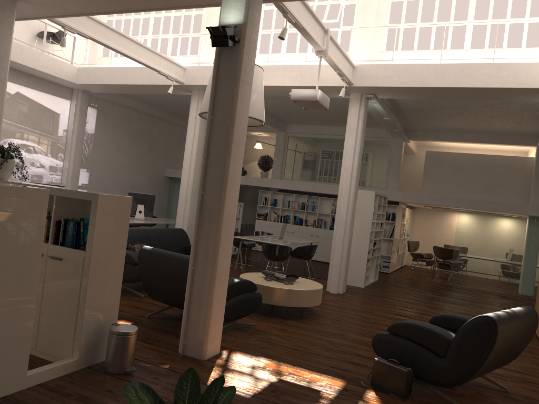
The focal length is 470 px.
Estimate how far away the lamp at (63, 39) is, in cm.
929.0
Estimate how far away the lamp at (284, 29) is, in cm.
732.9
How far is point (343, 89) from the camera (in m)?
10.505
